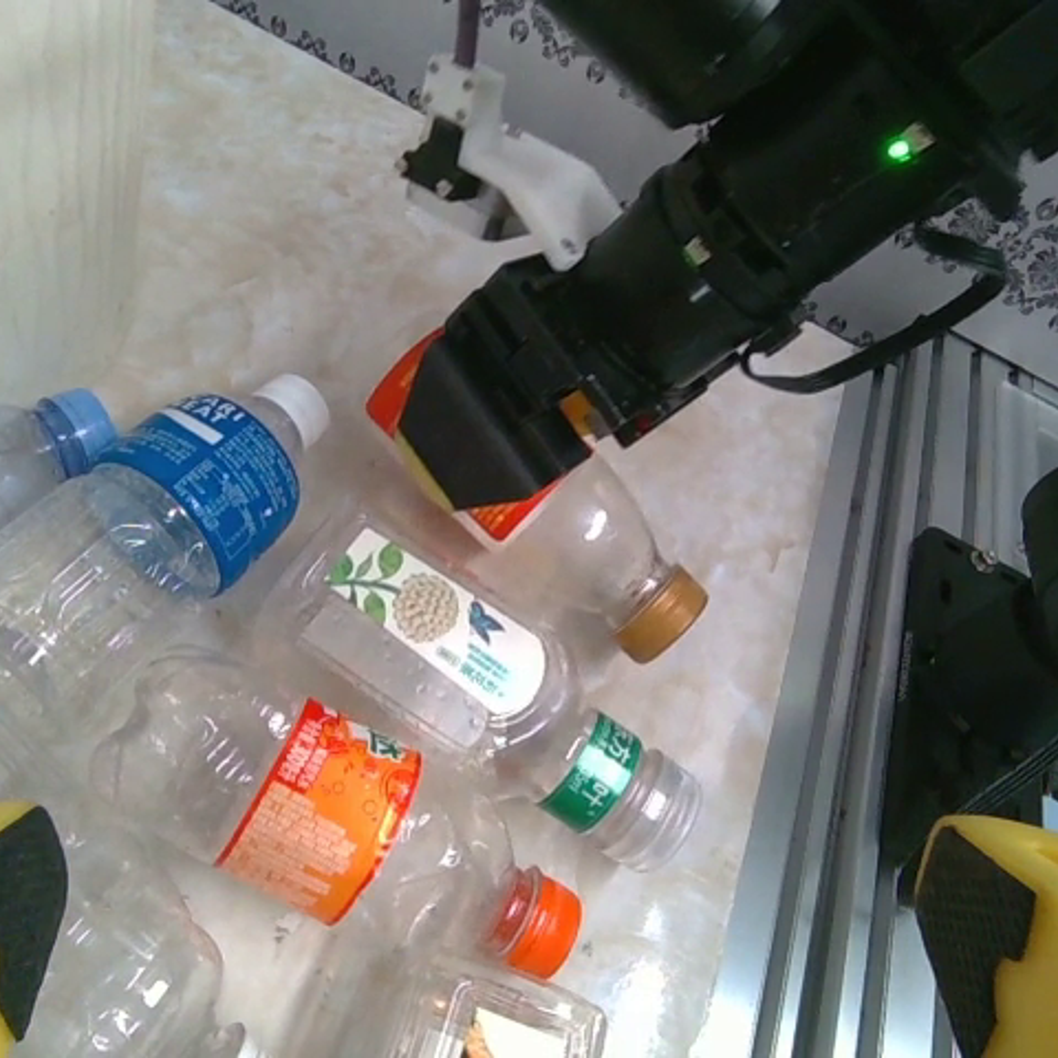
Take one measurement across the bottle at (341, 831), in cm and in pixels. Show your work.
True span ≈ 5.6 cm
Edges: (301, 912), (389, 739)
Span in the image = √((389 - 301)² + (912 - 739)²) = 194 px
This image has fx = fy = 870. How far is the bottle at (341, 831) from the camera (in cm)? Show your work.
Depth = focal length × true span / span in the image = 870 × 5.6 / 194 = 25.1 cm
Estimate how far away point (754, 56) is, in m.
0.20
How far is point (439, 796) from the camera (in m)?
0.31
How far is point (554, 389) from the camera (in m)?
0.26
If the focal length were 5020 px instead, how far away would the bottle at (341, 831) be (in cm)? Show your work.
Depth = focal length × true span / span in the image = 5020 × 5.6 / 194 = 144.9 cm
